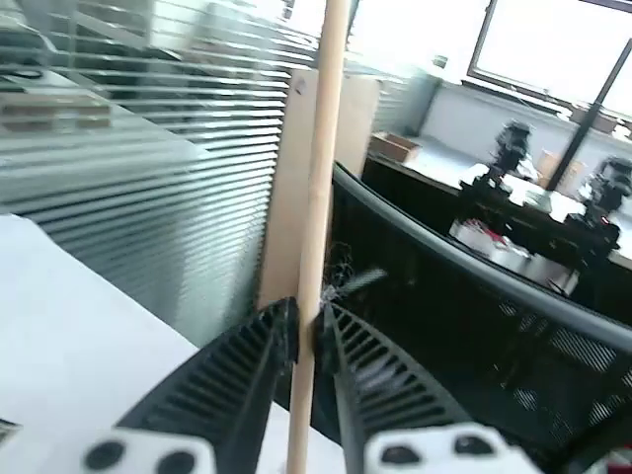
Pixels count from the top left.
> The surface at (x=180, y=198) is further than the surface at (x=150, y=375) by how much in centimeters?
Relative to the camera, the surface at (x=180, y=198) is deeper than the surface at (x=150, y=375) by 51.6cm.
> The surface at (x=315, y=47) is how far from the surface at (x=248, y=238) in centimeters?
A straight line from the surface at (x=248, y=238) to the surface at (x=315, y=47) would be 52.1cm long.
> Is the surface at (x=315, y=47) less than 220cm out from the lens?
Yes.
> So how far is the surface at (x=241, y=252) from the surface at (x=197, y=220) in centimeters?
Straight-line distance, the surface at (x=241, y=252) to the surface at (x=197, y=220): 21.3cm.
> At what distance from the camera does the surface at (x=500, y=162) appear in centimeters?
The distance from the camera to the surface at (x=500, y=162) is 107.4cm.
> Checking: how far is the surface at (x=241, y=252) from my camera right now in centimeters?
In this image, the depth of the surface at (x=241, y=252) is roughly 122.1cm.
> Estimate the distance from the camera to the surface at (x=248, y=238). I need it in centimeters.
The distance between the camera and the surface at (x=248, y=238) comes out to 121.9cm.
> What is the distance between the camera and the surface at (x=197, y=220) in centimeters?
The surface at (x=197, y=220) lies at roughly 103.5cm from the camera.
